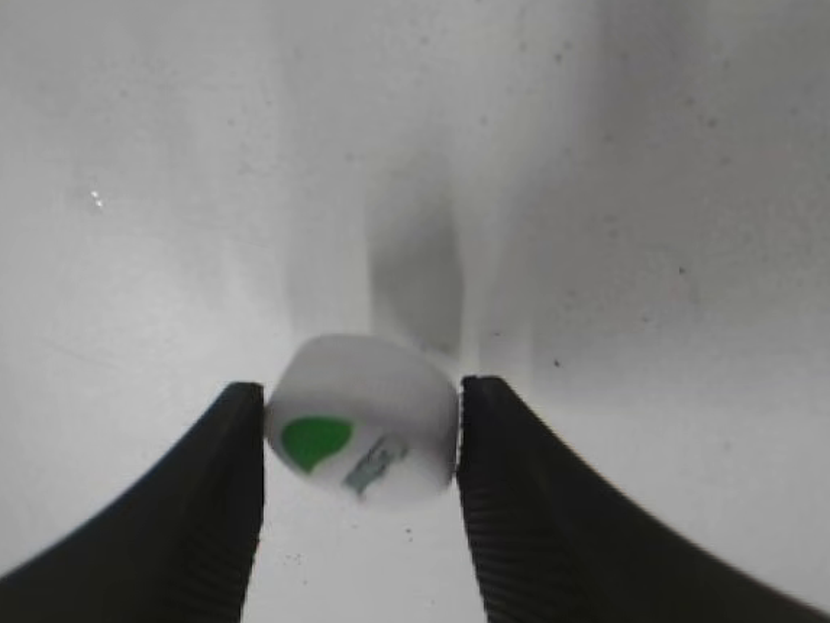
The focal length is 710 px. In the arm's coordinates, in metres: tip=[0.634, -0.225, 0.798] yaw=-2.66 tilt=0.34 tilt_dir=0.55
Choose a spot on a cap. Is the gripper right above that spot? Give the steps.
Cap: pixel (364, 433)
Going straight down, the gripper lands at: (363, 432)
Offset right in the picture ≈ 0.004 m
Offset up in the picture ≈ 0.009 m
Picture right, in the arm's axes = (cos(yaw), sin(yaw)) = (cos(-2.66), sin(-2.66)) = (-0.886, -0.463)
Picture up, in the arm's axes = (-sin(yaw), cos(yaw)) = (0.463, -0.886)
Move = offset right × picture right + offset up × picture up = 0.004 × (-0.886, -0.463) + 0.009 × (0.463, -0.886) = (0.001, -0.010) m
New position = tip + move = (0.634, -0.225) + (0.001, -0.010) = (0.635, -0.235) m
Distance to move = √(0.001² + (-0.010)²) = 0.010 m
Lined up (within 0.02 m)? 0.010 < 0.02, so yes
